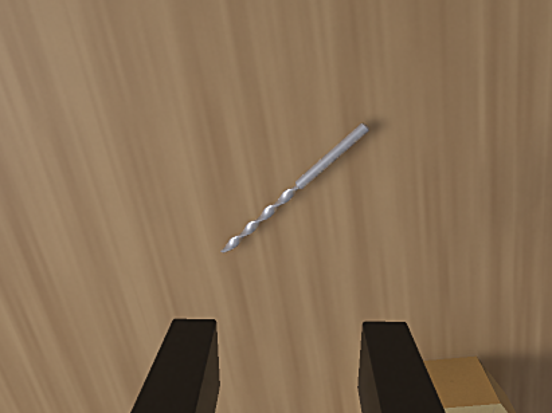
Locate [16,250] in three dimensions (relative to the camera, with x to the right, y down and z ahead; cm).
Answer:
(-8.4, 1.4, 15.5)

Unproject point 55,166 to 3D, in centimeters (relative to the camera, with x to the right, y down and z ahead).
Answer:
(-6.7, -1.2, 14.2)

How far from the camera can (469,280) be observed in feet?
0.507

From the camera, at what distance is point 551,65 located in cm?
12.4

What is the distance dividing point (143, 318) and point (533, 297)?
13.2 centimetres

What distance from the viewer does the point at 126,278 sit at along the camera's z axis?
158mm

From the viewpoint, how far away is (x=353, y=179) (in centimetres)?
14.0

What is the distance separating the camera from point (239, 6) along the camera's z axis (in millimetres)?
120

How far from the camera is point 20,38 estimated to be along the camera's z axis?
0.125 metres

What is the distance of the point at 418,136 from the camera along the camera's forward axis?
0.134 meters

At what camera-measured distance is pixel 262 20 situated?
121mm

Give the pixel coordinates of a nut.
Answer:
[481, 406]
